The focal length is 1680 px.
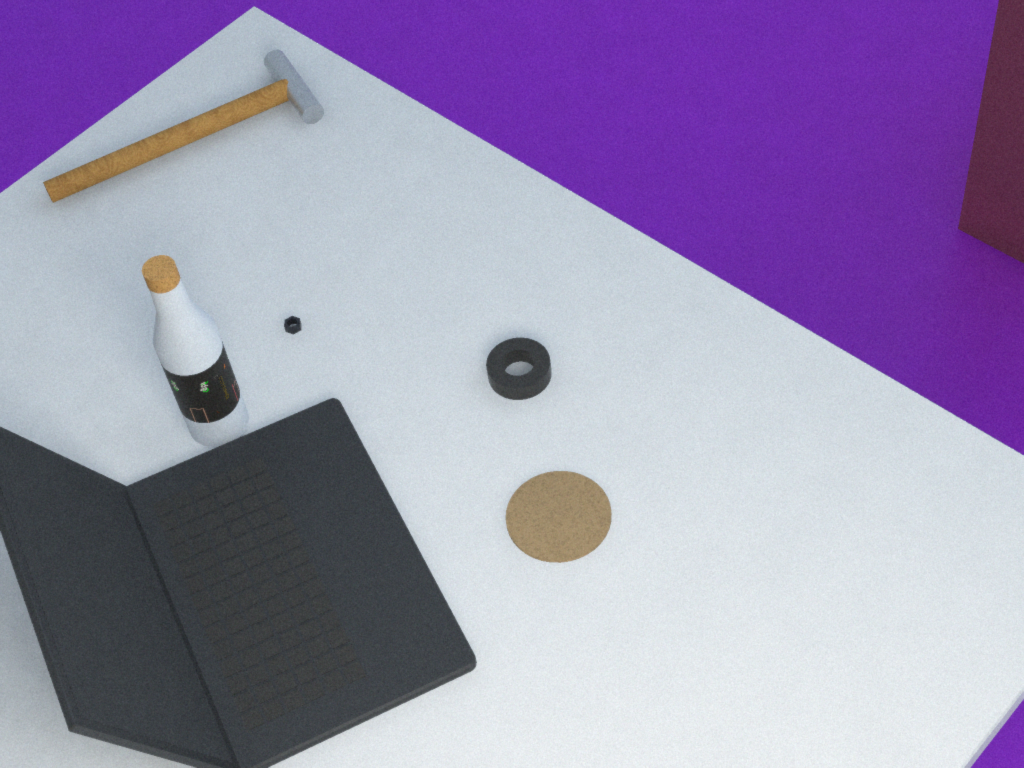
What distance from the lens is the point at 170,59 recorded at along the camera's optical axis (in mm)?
3260

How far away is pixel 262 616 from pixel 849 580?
1.714 feet

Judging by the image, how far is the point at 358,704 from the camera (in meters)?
1.439

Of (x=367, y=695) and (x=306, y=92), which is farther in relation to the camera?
(x=306, y=92)

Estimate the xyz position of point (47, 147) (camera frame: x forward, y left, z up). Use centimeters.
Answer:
(314.0, 86.9, 44.2)

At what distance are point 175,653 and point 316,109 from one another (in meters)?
0.695

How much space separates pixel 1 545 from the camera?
1.587 metres

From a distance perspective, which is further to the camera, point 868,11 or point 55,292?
point 868,11

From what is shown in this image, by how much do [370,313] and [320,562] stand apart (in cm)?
30.4

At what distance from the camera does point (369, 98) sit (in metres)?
1.914

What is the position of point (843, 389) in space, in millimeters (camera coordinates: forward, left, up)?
(1609, -318, -5)

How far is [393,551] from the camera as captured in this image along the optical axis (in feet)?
5.019

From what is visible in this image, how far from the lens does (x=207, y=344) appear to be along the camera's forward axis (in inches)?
60.21

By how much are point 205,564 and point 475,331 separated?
36.2 cm

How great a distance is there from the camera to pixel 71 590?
137.8 centimetres

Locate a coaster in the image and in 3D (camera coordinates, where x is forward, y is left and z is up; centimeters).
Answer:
(558, 516), at (154.6, -4.3, -12.2)

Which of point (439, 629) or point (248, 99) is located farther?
point (248, 99)

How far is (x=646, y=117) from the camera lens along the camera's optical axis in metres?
3.046
